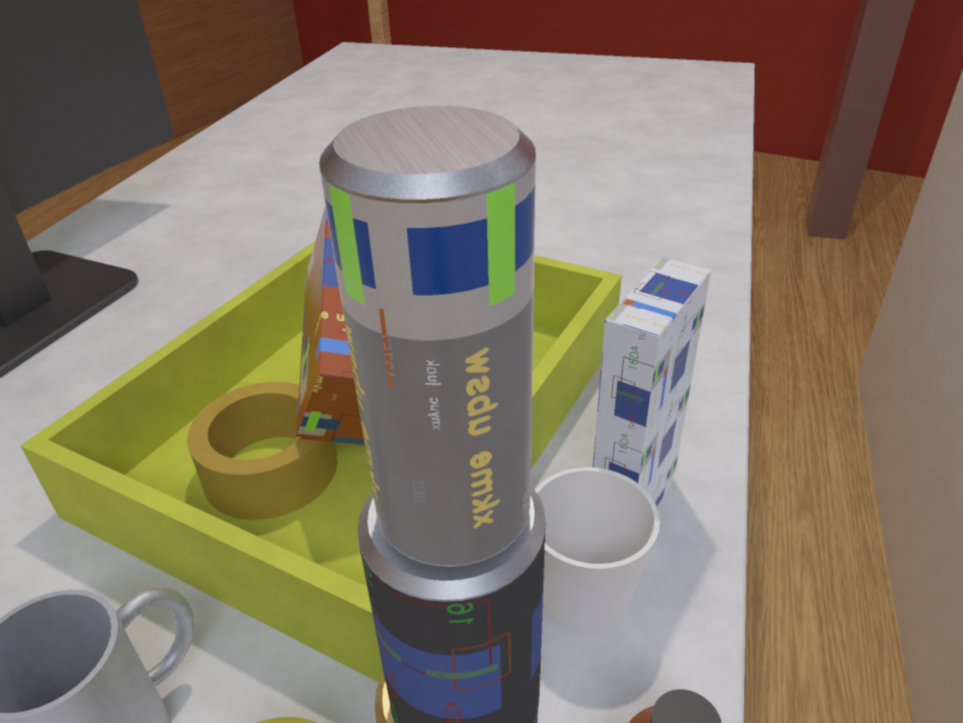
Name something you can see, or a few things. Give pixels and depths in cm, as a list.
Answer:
- mug (72,646): 42.3 cm

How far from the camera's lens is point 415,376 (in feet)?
0.640

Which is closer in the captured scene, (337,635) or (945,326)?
(337,635)

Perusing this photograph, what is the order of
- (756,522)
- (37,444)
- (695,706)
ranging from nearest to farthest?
(695,706) < (37,444) < (756,522)

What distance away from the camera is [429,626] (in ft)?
0.822

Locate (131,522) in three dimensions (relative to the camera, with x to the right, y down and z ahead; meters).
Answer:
(-0.236, 0.108, 0.510)

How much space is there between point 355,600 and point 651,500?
0.185 metres

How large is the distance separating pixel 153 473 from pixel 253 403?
97 mm

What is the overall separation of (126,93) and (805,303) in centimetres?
174.8

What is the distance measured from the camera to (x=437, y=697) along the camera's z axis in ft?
0.909

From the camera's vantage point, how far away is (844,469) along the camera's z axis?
1.554 meters

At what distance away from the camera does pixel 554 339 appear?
0.739 metres

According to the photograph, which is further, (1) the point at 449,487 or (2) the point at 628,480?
(2) the point at 628,480

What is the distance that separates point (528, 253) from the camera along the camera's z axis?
19.2 cm

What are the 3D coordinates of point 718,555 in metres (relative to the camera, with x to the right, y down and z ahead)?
(0.166, 0.136, 0.531)

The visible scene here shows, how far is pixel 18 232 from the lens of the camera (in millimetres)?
759

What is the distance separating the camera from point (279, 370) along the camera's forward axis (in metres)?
0.711

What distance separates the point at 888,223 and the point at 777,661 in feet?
5.584
